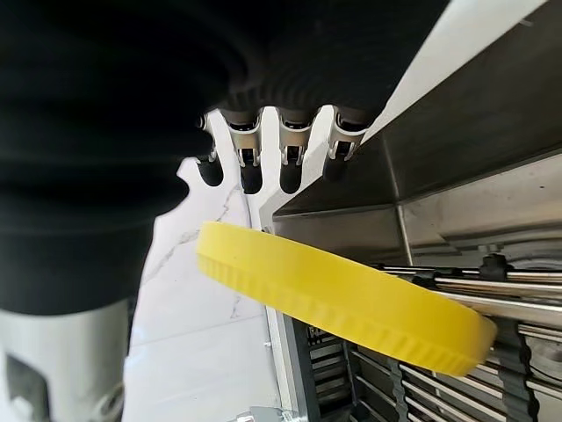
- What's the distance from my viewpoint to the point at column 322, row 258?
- 13.0 cm
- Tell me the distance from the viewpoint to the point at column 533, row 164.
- 25.6 cm
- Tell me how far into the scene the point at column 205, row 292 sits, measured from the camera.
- 50.5 cm
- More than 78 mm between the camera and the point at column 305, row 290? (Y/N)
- Y
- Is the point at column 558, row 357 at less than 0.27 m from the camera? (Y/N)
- Y
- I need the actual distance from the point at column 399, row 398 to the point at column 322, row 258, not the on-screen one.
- 26.3 cm
